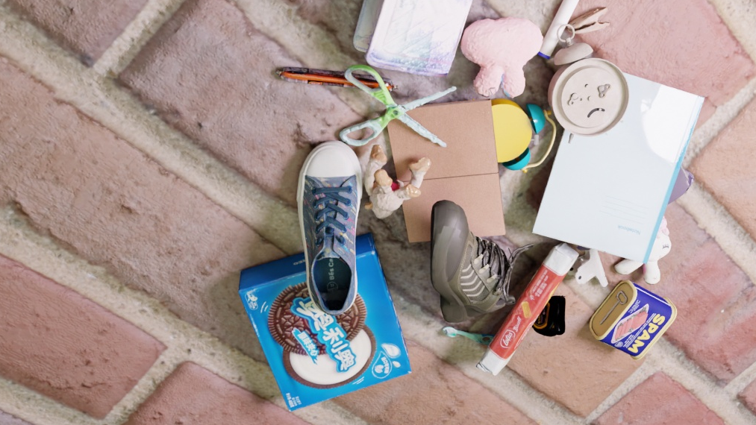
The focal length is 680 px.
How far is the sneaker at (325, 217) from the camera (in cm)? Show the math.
Edges: (329, 141), (329, 314)
Physical size parallel to the image plane: about 22.6 cm
Apparent size = 314 - 141 = 173 px
Depth = focal length * physical size / apparent size = 680 * 22.6 / 173 = 88.8 cm
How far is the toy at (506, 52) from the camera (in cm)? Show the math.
Edges: (460, 43), (542, 43)
Physical size parallel to the image plane: about 10.6 cm
Apparent size = 542 - 460 = 82 px
Depth = focal length * physical size / apparent size = 680 * 10.6 / 82 = 87.9 cm
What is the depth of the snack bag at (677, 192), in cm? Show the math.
Edges: (588, 249), (690, 172)
Physical size parallel to the image plane: about 19.1 cm
Apparent size = sqrt((690 - 588)^2 + (249 - 172)^2) = 128 px
Depth = focal length * physical size / apparent size = 680 * 19.1 / 128 = 101.5 cm
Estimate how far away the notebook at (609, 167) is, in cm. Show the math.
Edges: (645, 79), (586, 248)
Physical size parallel to the image plane: about 25.4 cm
Apparent size = sqrt((645 - 586)^2 + (248 - 79)^2) = 179 px
Depth = focal length * physical size / apparent size = 680 * 25.4 / 179 = 96.5 cm
